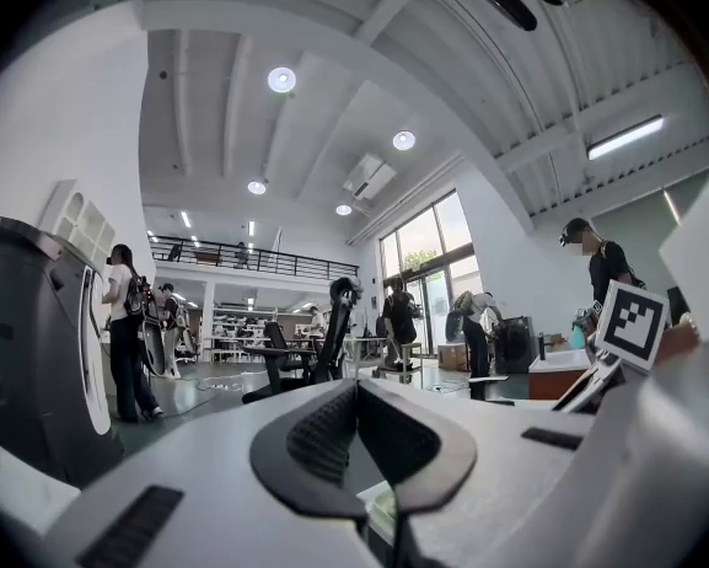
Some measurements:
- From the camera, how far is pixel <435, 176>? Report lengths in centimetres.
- 458 cm
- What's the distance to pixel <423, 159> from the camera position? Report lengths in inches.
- 192 in
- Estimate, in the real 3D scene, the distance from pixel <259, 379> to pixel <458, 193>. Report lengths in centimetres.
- 617 cm
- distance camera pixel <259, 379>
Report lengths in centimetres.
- 300 cm
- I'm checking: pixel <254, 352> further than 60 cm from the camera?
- yes
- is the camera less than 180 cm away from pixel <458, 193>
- no
